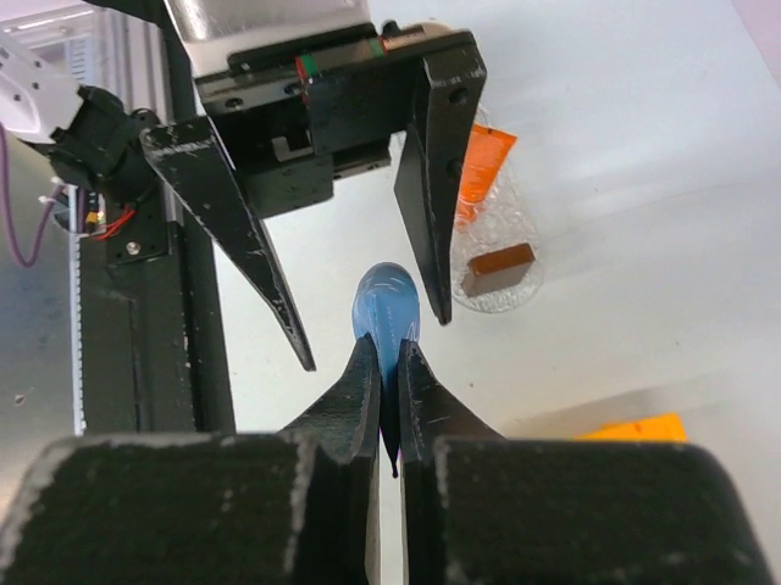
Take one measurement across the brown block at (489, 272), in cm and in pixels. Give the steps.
True size ≈ 6.9 cm
Opposite edges: (463, 280), (534, 260)
Size in the image = √((534 − 463)² + (280 − 260)²) = 74 px
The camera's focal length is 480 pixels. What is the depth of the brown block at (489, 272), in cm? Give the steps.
Depth = focal length × true size ÷ size in the image = 480 × 6.9 ÷ 74 = 44.8 cm
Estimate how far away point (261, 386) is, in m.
0.504
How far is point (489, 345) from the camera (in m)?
0.501
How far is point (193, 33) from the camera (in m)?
0.145
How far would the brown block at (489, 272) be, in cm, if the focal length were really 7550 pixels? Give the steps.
Depth = focal length × true size ÷ size in the image = 7550 × 6.9 ÷ 74 = 704.0 cm
